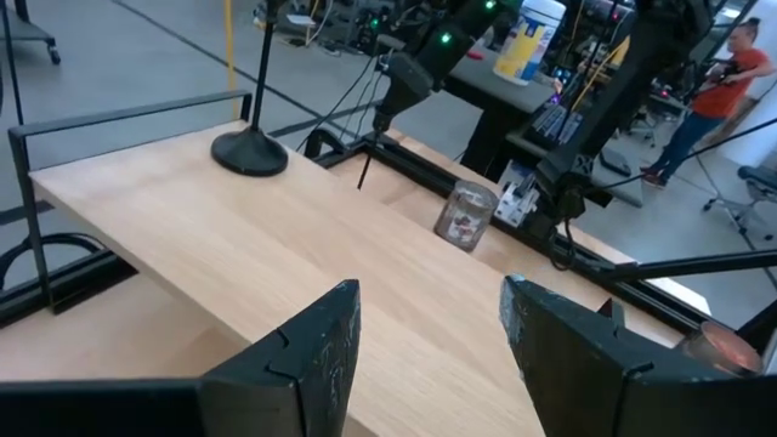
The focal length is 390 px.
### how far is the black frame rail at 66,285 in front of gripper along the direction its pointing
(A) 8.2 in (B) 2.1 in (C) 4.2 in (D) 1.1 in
A

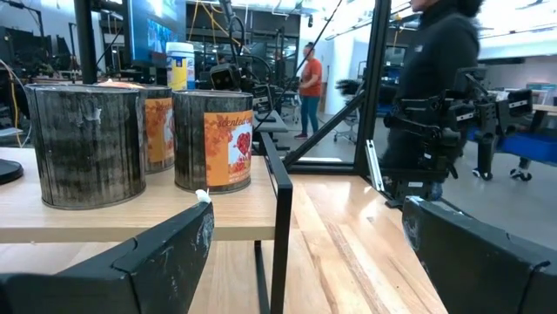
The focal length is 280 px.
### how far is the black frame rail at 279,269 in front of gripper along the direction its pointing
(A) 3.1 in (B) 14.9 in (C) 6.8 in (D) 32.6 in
A

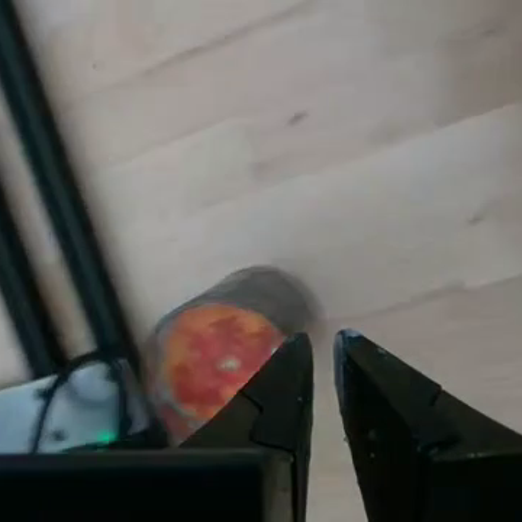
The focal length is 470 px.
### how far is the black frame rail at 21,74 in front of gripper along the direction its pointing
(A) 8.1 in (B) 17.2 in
A

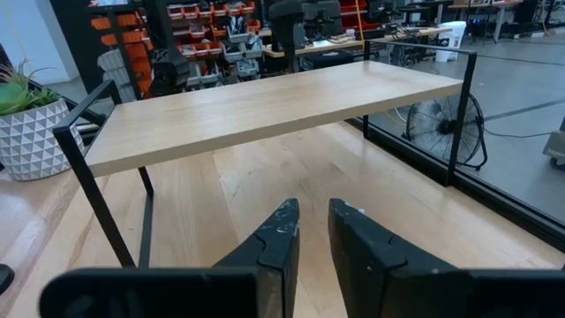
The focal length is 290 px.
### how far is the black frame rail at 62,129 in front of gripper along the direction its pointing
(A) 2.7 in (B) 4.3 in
B

